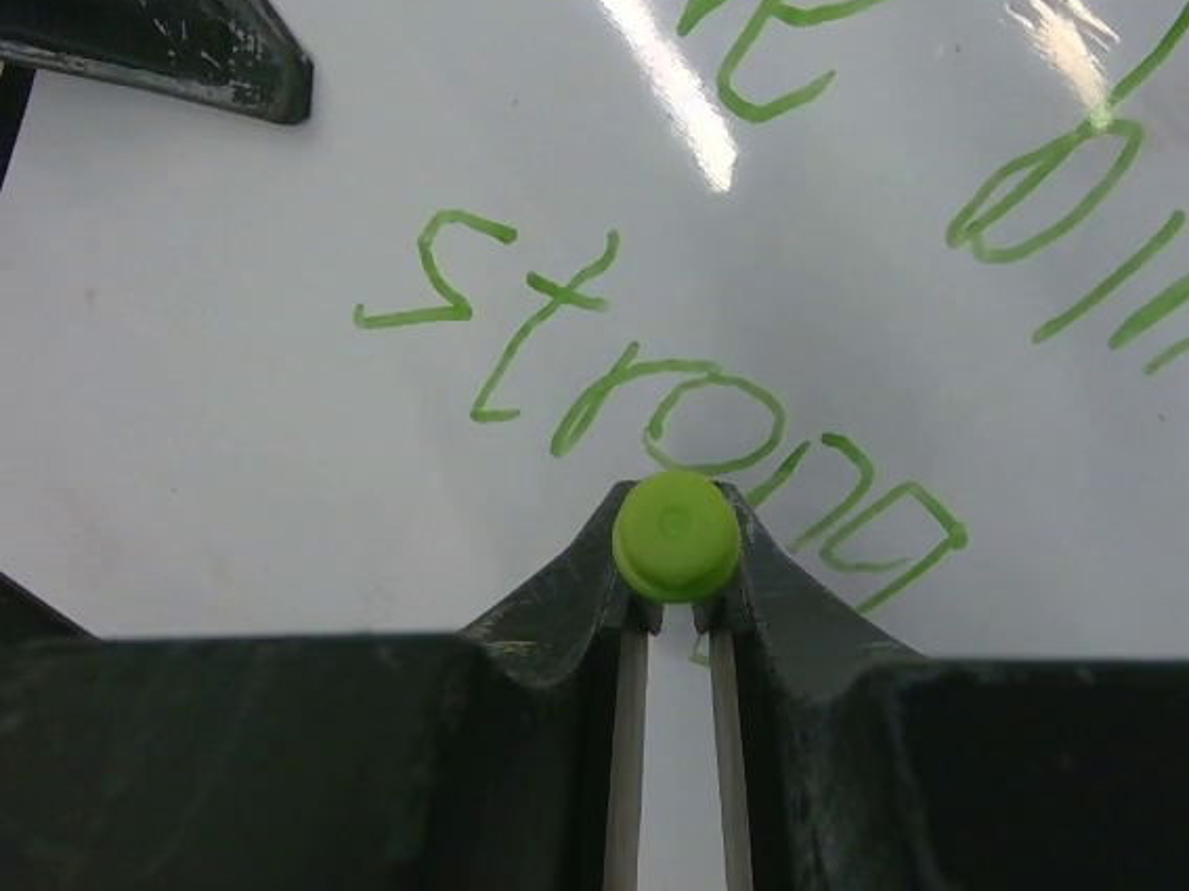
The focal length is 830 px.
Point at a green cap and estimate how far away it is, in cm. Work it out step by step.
Location: (678, 539)
Endpoints: (676, 470), (676, 602)
Size in pixels = 602 − 470 = 132 px
Real size ≈ 1.6 cm
Depth = focal length × real size ÷ size in pixels = 830 × 1.6 ÷ 132 = 10.1 cm
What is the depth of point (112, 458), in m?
0.196
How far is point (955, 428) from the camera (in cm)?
15.7
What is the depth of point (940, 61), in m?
0.135
